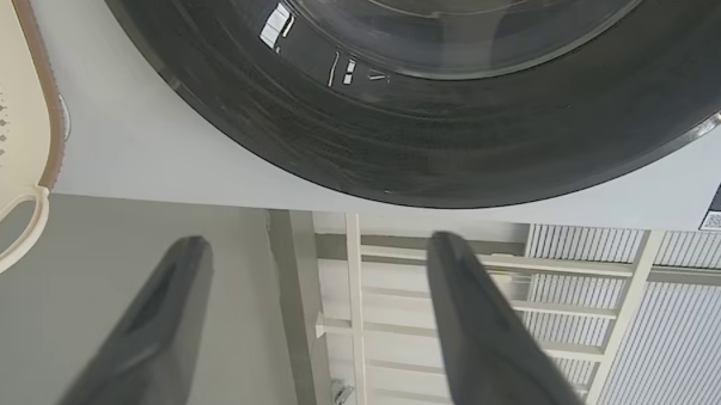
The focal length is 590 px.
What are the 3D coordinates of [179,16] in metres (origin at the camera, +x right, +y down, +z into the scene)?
(-0.120, -0.124, 0.372)

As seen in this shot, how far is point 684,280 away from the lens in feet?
5.41

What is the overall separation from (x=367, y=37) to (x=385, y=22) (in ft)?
0.07

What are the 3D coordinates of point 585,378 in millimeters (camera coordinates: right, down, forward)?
(668, 523, 1823)

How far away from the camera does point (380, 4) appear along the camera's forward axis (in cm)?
44.0

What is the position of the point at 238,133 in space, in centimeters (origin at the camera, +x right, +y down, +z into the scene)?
(-9.0, -5.1, 42.7)

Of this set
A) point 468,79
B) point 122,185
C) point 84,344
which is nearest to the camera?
point 468,79

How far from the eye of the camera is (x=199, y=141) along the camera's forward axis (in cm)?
49.7

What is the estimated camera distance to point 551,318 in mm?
1726

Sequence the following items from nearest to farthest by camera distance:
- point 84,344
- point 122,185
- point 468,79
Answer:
point 468,79
point 122,185
point 84,344

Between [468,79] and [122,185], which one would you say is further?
[122,185]

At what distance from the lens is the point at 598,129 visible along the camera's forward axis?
39.9 cm

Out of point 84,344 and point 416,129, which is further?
point 84,344

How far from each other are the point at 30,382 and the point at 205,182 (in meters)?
0.37

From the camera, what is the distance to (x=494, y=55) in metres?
0.41

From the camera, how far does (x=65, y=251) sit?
72.5 centimetres

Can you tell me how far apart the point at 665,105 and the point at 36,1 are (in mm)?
457

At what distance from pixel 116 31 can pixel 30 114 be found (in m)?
0.11

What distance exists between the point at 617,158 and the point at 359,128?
0.17 metres

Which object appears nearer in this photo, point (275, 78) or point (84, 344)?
point (275, 78)

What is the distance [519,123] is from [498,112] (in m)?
0.02

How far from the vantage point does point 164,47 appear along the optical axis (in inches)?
15.06

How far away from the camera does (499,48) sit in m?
0.41
